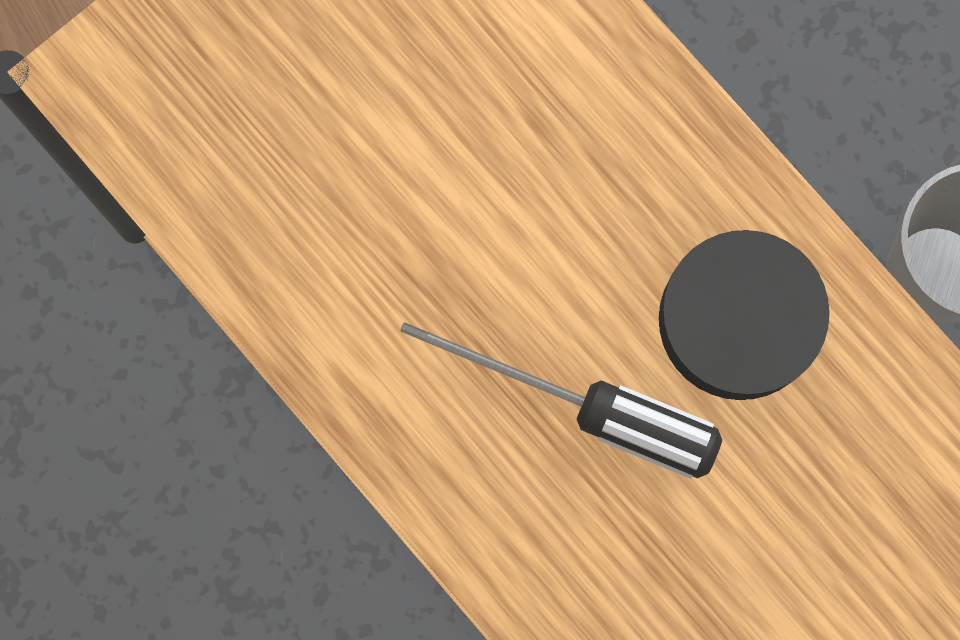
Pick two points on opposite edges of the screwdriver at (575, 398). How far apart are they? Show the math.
Actual size ≈ 12.3 cm
Edge pixels: (402, 326), (715, 457)
Size in the image = √((715 - 402)² + (457 - 326)²) = 339 px
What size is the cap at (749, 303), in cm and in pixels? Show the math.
Actual size ≈ 6.2 cm
Edge pixels: (706, 391), (782, 239)
Size in the image = √((782 - 706)² + (391 - 239)²) = 170 px
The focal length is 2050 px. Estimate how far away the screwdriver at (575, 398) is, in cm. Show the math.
Distance = focal length × actual size / size in the image = 2050 × 12.3 / 339 = 74.4 cm
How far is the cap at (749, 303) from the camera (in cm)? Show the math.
Distance = focal length × actual size / size in the image = 2050 × 6.2 / 170 = 74.8 cm
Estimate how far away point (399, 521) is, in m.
0.75
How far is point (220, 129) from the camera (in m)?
0.77
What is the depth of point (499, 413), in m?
0.76
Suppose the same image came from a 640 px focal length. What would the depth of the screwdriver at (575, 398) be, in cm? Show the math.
Distance = focal length × actual size / size in the image = 640 × 12.3 / 339 = 23.2 cm
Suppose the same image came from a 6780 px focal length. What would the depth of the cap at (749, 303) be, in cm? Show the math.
Distance = focal length × actual size / size in the image = 6780 × 6.2 / 170 = 247.3 cm
